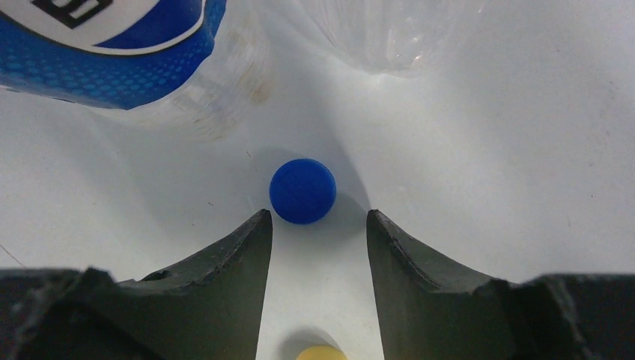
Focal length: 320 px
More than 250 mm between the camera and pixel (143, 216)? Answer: No.
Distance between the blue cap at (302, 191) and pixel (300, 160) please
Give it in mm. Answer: Looks like 14 mm.
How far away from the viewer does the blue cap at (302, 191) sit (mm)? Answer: It's about 142 mm away.
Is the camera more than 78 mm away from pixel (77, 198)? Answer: Yes.
